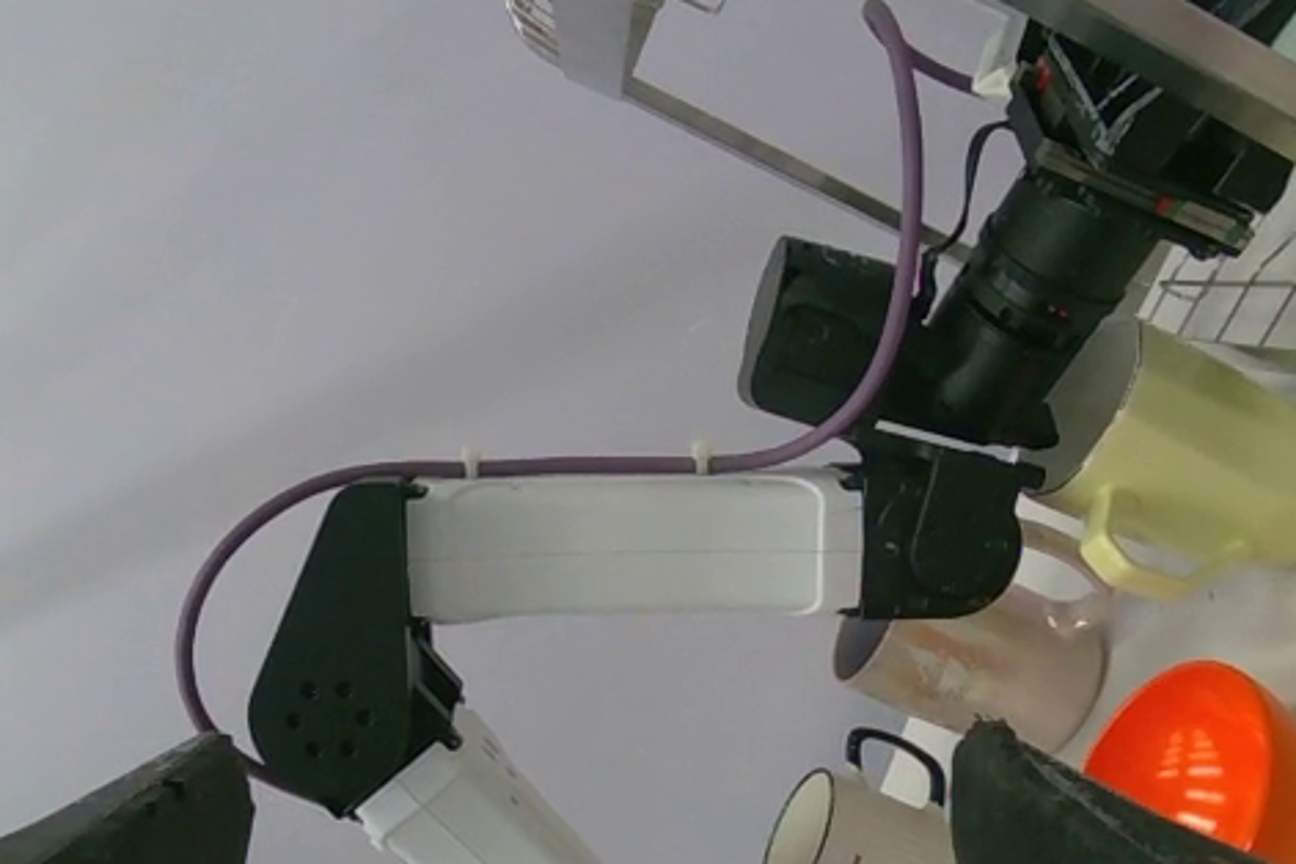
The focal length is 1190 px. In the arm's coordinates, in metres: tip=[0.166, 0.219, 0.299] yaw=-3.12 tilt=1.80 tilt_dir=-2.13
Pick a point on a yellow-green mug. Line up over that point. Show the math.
Yellow-green mug: at (1201, 474)
Going straight down, the gripper lands: right of the picture
Gap right in the picture ≈ 0.080 m (as if seen from straight overhead; perspective puts the point's pixel left of the landing spot)
Gap up in the picture ≈ 0.314 m
Picture right, in the arm's axes = (cos(yaw), sin(yaw)) = (cos(-3.12), sin(-3.12)) = (-1.000, -0.022)
Picture up, in the arm's axes = (-sin(yaw), cos(yaw)) = (0.022, -1.000)
Move = gap right · picture right + gap up · picture up = 0.080 · (-1.000, -0.022) + 0.314 · (0.022, -1.000) = (-0.073, -0.316) m
New position = tip + move = (0.166, 0.219) + (-0.073, -0.316) = (0.093, -0.097) m
Length of the move = √((-0.073)² + (-0.316)²) = 0.324 m
Already lined up (within 0.02 m)? 0.324 ≥ 0.02, so no
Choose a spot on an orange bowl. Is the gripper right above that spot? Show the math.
Orange bowl: at (1201, 752)
Going straight down, the gripper lands: right of the picture
Gap right in the picture ≈ -0.014 m
Gap up in the picture ≈ 0.275 m
Picture right, in the arm's axes = (cos(yaw), sin(yaw)) = (cos(-3.12), sin(-3.12)) = (-1.000, -0.022)
Picture up, in the arm's axes = (-sin(yaw), cos(yaw)) = (0.022, -1.000)
Move = gap right · picture right + gap up · picture up = -0.014 · (-1.000, -0.022) + 0.275 · (0.022, -1.000) = (0.020, -0.275) m
New position = tip + move = (0.166, 0.219) + (0.020, -0.275) = (0.186, -0.056) m
Length of the move = √(0.020² + (-0.275)²) = 0.276 m
Lined up (within 0.02 m)? 0.276 ≥ 0.02, so no
